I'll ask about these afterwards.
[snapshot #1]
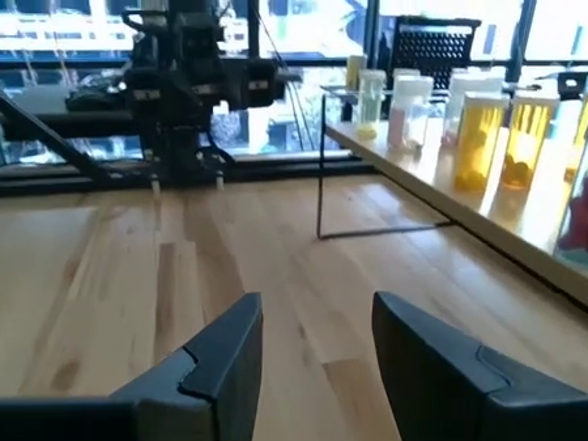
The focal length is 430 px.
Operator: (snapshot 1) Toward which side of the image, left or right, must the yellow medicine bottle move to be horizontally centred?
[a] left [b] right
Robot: [a]
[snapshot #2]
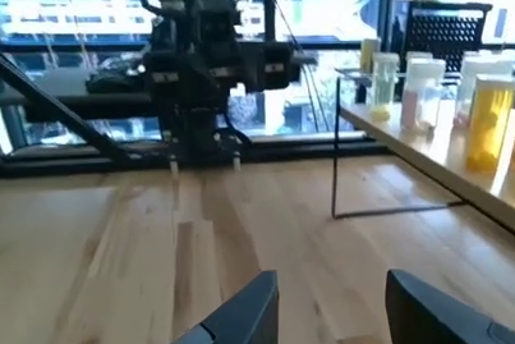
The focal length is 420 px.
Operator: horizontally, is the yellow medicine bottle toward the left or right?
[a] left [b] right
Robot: [b]
